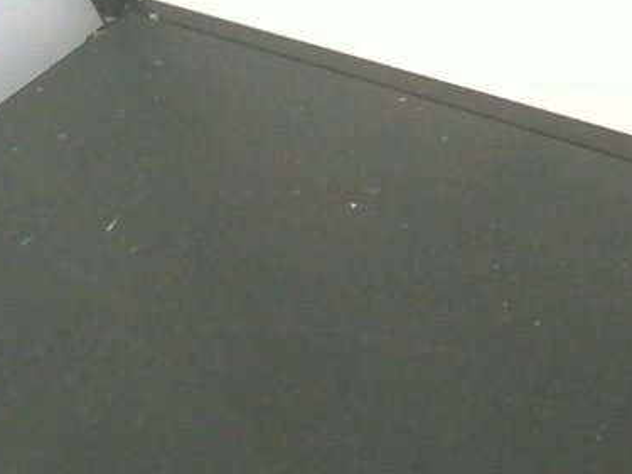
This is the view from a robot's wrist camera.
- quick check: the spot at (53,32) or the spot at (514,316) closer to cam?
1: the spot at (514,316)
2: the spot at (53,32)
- 1
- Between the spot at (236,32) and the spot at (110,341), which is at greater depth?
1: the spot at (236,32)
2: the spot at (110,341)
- 1
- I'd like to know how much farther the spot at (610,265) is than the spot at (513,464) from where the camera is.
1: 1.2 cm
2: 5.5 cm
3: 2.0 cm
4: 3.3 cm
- 2
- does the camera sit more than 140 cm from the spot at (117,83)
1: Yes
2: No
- 2
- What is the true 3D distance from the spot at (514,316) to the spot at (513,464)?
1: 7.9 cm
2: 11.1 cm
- 1
